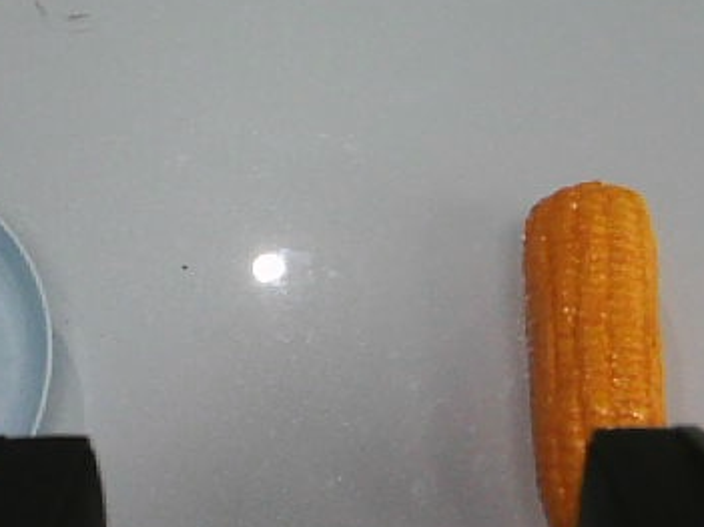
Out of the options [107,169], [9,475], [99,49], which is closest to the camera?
[9,475]

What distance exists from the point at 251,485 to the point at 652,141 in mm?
208

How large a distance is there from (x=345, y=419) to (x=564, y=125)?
15.5 cm

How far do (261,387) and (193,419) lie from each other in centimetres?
2.7

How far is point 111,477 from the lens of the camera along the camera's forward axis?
347mm

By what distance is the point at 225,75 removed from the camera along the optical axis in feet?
1.442

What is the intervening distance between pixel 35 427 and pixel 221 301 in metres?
0.082

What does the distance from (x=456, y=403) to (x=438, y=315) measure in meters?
0.035

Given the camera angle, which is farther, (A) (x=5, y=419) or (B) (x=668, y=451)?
(A) (x=5, y=419)

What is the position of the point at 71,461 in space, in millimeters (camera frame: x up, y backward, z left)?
(-21, -104, 30)

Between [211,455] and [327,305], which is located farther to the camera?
[327,305]

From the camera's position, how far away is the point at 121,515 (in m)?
0.340

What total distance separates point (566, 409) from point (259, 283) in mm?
132

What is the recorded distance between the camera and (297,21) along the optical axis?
0.453 metres

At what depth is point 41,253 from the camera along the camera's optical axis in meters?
0.398

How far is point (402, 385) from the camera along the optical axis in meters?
0.356

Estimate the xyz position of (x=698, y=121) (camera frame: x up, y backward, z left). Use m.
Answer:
(0.058, -0.404, -0.140)

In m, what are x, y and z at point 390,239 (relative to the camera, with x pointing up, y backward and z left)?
(0.009, -0.388, -0.015)

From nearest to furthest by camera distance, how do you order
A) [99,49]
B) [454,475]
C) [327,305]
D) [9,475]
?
1. [9,475]
2. [454,475]
3. [327,305]
4. [99,49]

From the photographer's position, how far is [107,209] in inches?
16.03

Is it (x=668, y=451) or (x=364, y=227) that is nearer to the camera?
(x=668, y=451)

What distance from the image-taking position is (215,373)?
1.195 feet

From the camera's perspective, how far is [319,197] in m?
0.401
